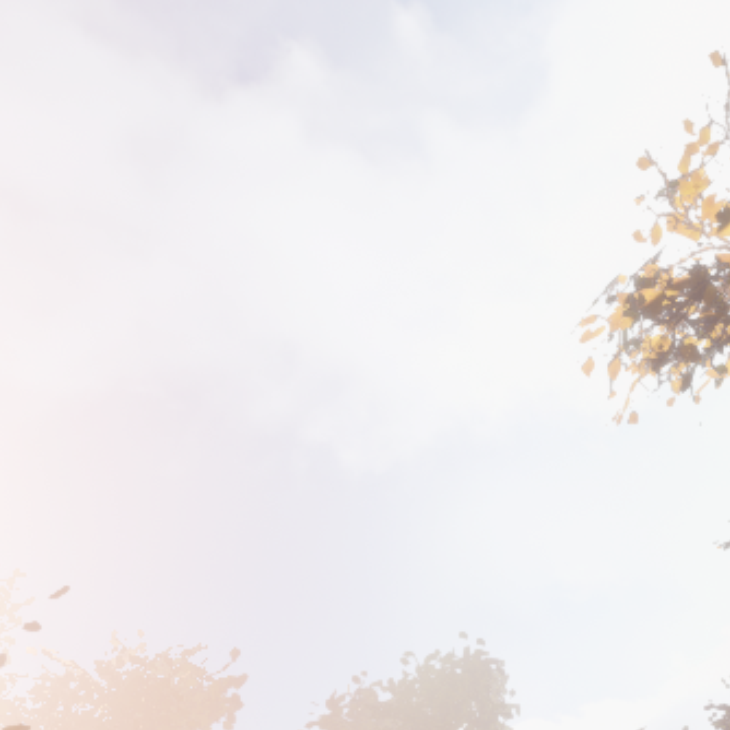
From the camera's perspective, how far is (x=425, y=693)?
4647 cm

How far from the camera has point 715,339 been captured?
26.6 m

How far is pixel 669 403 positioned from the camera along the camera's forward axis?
26.9m

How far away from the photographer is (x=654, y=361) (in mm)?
26162

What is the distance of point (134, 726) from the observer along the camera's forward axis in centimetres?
5038

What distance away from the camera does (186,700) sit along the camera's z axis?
59.4m

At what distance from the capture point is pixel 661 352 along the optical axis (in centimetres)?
2604

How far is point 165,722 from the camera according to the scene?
2151 inches
